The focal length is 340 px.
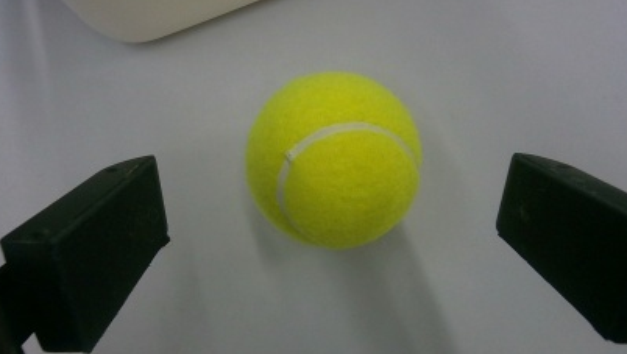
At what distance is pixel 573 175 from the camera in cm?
7.6

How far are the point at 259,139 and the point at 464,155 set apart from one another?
0.106 meters

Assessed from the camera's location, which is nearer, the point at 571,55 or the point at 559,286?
the point at 559,286

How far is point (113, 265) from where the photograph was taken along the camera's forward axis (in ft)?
0.220

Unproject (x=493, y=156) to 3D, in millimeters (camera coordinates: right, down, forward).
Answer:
(88, -10, 168)

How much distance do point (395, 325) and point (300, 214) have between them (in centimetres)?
7.5

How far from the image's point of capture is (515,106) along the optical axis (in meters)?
0.175

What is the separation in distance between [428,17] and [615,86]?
102 millimetres

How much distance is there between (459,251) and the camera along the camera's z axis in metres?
0.155

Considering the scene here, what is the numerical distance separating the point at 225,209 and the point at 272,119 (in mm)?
67

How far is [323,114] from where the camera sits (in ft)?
0.349

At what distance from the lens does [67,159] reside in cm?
17.3

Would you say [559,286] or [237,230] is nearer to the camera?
[559,286]

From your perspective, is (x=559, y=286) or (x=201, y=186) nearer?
(x=559, y=286)

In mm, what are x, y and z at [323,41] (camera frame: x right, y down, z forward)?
(6, -76, 189)

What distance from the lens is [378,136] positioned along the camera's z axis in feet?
0.347

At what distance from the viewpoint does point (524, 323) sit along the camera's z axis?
0.146 metres
